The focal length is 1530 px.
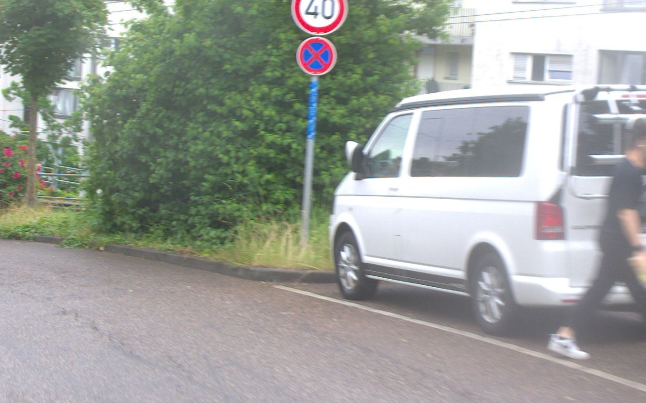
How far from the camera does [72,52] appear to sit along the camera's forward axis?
84.7 ft

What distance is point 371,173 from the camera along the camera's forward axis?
14420 mm

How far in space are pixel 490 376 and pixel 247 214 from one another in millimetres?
8242

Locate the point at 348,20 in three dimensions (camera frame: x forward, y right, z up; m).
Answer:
(16.81, 0.28, 1.97)

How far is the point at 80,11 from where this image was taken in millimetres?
24406

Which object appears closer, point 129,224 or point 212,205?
point 212,205

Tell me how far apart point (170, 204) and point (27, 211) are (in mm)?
5148

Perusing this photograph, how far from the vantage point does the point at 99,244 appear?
21.9 m

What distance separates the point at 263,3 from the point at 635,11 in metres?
33.8

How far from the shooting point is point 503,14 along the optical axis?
53.5m

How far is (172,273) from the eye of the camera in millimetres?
18052

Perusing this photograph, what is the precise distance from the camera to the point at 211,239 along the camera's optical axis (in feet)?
69.2

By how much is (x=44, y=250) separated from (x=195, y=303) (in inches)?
298

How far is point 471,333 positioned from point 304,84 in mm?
5735

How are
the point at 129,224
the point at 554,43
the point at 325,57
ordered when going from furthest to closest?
the point at 554,43
the point at 129,224
the point at 325,57

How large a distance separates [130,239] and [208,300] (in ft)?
20.1

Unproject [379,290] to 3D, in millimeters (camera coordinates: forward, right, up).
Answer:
(14640, 540, -846)

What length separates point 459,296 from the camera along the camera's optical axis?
42.0ft

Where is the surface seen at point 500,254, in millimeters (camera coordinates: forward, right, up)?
(12422, 1430, -422)

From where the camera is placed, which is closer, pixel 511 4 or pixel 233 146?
pixel 233 146

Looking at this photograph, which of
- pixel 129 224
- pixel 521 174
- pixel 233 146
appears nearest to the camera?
pixel 521 174

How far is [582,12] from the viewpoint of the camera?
50839 millimetres

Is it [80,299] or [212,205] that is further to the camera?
[212,205]
